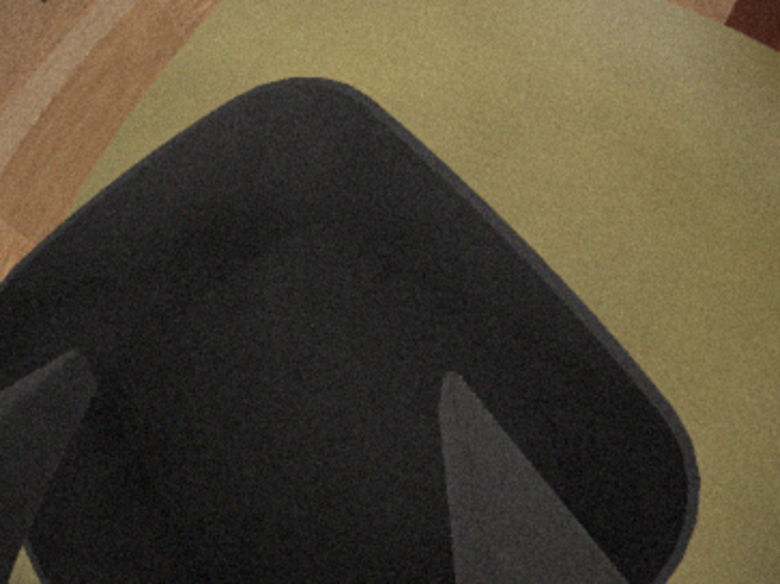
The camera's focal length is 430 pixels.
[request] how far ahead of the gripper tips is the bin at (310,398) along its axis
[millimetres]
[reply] Still 52 mm.
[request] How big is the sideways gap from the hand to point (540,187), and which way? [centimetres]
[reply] Close to 11.7 cm to the right.
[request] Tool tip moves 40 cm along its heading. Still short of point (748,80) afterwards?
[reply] No
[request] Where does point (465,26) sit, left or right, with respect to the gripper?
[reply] Pretty sure it's right.
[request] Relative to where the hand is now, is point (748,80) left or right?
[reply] right
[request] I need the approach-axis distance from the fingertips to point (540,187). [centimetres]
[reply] Around 12.8 cm forward.
